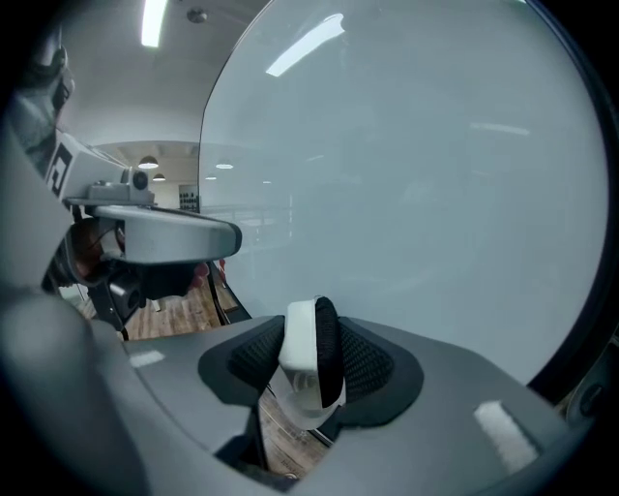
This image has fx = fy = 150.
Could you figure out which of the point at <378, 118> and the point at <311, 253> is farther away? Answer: point at <311, 253>
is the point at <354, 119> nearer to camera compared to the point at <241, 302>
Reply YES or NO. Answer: YES.
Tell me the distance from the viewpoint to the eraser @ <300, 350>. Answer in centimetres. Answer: 9
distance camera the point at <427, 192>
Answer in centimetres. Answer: 7
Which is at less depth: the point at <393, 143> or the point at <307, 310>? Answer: point at <393, 143>
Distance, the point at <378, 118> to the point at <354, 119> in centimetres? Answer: 2
